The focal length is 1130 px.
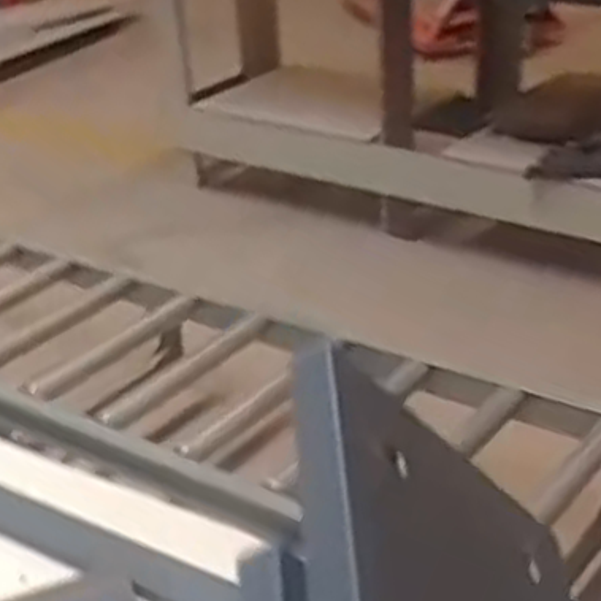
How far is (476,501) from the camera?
43.8 centimetres

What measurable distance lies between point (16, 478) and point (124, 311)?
1.630 metres

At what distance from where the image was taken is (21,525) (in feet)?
3.934

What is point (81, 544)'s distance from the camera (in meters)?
1.147

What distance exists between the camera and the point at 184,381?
2.715 meters

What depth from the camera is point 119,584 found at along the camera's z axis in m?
1.096

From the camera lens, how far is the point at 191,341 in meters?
2.899

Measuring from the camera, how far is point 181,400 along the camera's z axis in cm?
275.4

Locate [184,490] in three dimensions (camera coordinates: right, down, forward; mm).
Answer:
(-220, 361, 2109)

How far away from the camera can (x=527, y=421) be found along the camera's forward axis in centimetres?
225.6

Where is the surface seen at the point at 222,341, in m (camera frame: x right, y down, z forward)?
(-0.182, 0.099, 2.643)

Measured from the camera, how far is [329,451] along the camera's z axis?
35.5cm

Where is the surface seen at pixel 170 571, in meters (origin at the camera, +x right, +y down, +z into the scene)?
(-0.129, 0.269, 1.097)
